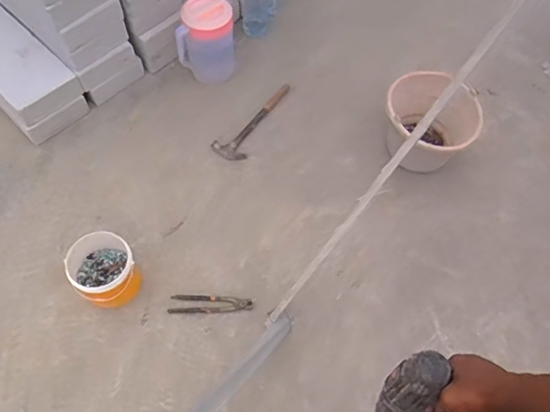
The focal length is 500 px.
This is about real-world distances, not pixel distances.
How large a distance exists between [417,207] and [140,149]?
89.0 centimetres

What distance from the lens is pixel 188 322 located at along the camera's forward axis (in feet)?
4.387

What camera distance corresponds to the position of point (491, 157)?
1.659m

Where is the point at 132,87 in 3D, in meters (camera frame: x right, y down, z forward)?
(-0.496, -0.413, 1.742)

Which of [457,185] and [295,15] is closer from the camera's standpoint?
[457,185]

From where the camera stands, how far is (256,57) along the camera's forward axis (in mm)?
1834

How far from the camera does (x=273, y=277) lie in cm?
141.3

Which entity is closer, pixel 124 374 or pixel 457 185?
pixel 124 374

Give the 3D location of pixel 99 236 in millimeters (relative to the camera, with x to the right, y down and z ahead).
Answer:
(-446, 78, 1277)

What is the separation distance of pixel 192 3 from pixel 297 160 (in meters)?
0.584

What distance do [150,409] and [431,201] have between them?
0.994 metres

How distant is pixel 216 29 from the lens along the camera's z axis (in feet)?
5.075

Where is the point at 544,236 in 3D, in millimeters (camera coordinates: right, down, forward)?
(820, 94, 1529)

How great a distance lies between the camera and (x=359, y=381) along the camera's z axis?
4.266 ft

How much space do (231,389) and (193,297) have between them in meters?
0.266

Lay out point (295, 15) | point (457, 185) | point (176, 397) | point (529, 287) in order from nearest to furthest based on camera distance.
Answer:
point (176, 397), point (529, 287), point (457, 185), point (295, 15)

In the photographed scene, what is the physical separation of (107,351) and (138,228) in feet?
1.141

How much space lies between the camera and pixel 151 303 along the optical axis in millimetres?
1356

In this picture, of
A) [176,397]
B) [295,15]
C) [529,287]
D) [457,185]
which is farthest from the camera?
[295,15]

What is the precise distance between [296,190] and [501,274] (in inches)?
25.40

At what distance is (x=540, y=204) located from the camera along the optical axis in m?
1.597

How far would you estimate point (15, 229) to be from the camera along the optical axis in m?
1.453

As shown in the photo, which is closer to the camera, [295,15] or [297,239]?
[297,239]
